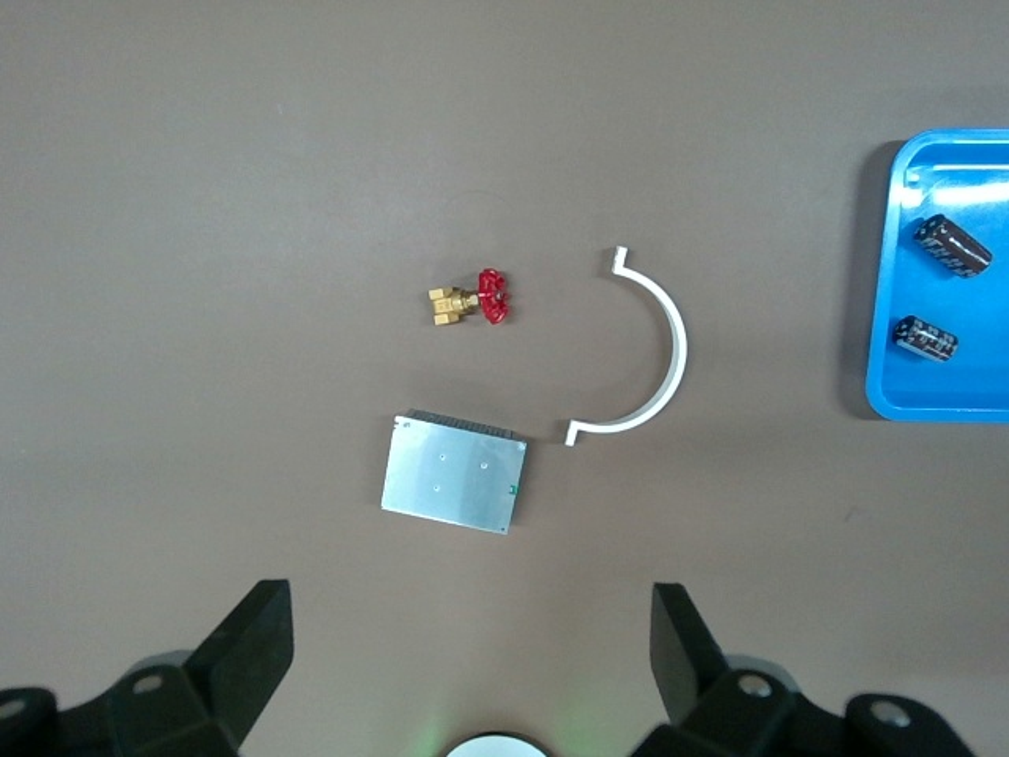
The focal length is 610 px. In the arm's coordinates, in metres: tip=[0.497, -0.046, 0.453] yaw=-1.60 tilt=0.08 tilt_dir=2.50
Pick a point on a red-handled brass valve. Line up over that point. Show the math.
Red-handled brass valve: pixel (453, 303)
Going straight down, the gripper lands at: (519, 379)
Gap right in the image ≈ -0.061 m
Gap up in the image ≈ 0.076 m
Image right, in the arm's axes = (cos(yaw), sin(yaw)) = (cos(-1.60), sin(-1.60)) = (-0.029, -1.000)
Image up, in the arm's axes = (-sin(yaw), cos(yaw)) = (1.000, -0.029)
Move = gap right × image right + gap up × image up = -0.061 × (-0.029, -1.000) + 0.076 × (1.000, -0.029) = (0.078, 0.059) m
Goal = tip + move = (0.497, -0.046) + (0.078, 0.059) = (0.575, 0.013) m
Distance to move = √(0.078² + 0.059²) = 0.098 m
Already lined up (within 0.02 m)? 0.098 ≥ 0.02, so no
